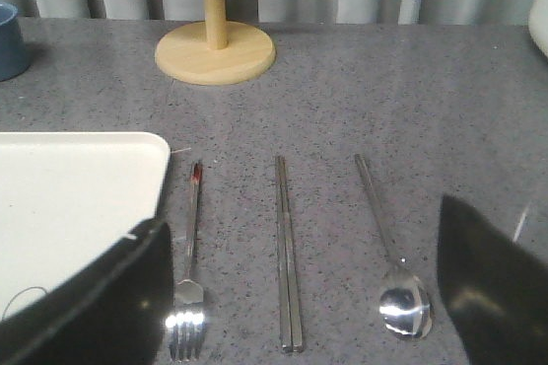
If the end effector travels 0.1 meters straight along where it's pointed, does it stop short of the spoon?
yep

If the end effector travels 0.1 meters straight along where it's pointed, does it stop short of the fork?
yep

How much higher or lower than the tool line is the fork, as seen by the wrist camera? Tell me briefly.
About 0.171 meters down.

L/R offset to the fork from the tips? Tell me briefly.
Roughly 0.079 meters to the left for the fork.

